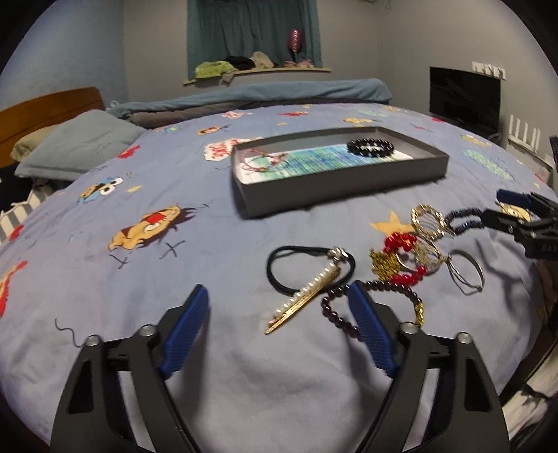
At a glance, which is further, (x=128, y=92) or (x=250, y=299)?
(x=128, y=92)

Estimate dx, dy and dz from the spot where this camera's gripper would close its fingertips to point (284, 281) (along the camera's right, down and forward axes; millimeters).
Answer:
(4, -1, 11)

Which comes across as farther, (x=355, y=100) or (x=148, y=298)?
(x=355, y=100)

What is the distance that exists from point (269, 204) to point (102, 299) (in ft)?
0.569

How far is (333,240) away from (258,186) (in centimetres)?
8.1

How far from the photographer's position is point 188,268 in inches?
5.82

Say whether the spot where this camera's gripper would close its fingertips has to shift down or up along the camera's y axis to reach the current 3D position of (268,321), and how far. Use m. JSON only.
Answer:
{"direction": "down", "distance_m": 0.020}

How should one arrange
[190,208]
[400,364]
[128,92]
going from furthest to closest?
[128,92] > [190,208] > [400,364]

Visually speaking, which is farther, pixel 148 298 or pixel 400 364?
pixel 148 298

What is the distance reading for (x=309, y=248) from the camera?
15.8 centimetres

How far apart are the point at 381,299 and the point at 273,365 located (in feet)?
0.275

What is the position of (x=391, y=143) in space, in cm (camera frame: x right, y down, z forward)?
(20.5, -15.9, 33.3)

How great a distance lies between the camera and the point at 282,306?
0.423ft

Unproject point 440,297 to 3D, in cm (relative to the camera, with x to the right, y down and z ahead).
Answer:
(12.4, 5.2, 12.5)

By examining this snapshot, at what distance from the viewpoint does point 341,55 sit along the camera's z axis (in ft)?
5.857

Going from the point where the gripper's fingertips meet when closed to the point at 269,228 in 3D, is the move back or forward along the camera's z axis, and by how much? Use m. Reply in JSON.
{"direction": "forward", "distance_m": 0.058}

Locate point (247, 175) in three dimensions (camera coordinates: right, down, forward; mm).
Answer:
(-45, -78, 297)

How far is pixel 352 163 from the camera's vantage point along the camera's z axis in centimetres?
30.0

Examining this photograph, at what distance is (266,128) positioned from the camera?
57.6 cm

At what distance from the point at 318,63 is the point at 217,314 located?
2.645m

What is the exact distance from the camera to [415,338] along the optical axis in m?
0.061

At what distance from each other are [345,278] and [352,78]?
272.2 cm

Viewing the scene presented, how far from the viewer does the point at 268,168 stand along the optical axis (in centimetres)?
31.0

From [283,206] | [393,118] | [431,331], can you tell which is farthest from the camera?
[393,118]

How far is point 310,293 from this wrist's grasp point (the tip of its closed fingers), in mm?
21

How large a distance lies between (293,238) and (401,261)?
9.0cm

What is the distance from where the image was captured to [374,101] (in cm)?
110.4
